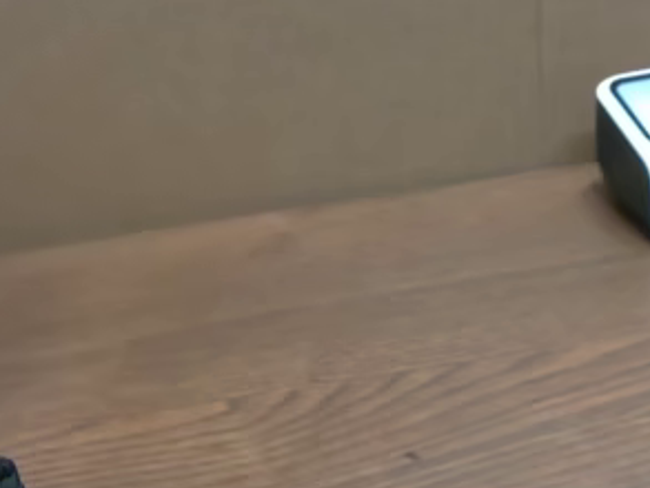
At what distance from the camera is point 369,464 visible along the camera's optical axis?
352 mm

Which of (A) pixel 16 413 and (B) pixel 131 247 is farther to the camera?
(B) pixel 131 247

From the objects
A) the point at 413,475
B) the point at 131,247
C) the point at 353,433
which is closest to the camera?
the point at 413,475

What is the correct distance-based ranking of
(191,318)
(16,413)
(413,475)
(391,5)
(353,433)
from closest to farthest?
(413,475), (353,433), (16,413), (191,318), (391,5)

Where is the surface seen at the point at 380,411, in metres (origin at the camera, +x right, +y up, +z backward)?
(0.030, -0.089, -0.383)

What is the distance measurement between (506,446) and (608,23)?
1.300 ft

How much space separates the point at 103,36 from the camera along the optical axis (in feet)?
1.965

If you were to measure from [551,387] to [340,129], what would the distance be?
32.4cm

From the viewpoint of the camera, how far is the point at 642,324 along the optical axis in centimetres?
40.7

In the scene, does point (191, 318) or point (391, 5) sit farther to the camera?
point (391, 5)

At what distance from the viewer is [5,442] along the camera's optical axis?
0.422 m

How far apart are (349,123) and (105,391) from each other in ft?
0.994

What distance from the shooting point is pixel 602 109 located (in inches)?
20.17

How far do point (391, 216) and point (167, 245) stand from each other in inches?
7.47

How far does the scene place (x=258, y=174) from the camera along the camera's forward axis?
0.646m

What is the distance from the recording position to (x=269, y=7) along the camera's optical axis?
0.585 m

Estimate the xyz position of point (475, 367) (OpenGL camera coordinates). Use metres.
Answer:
(0.086, -0.070, -0.402)

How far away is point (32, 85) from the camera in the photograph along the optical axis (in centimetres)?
61.9

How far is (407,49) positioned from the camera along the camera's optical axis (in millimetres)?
595

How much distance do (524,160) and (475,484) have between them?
1.231ft

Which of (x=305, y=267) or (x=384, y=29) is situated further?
(x=384, y=29)

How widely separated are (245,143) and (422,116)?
0.509ft

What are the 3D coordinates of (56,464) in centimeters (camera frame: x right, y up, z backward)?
(-14.1, -11.7, -39.5)
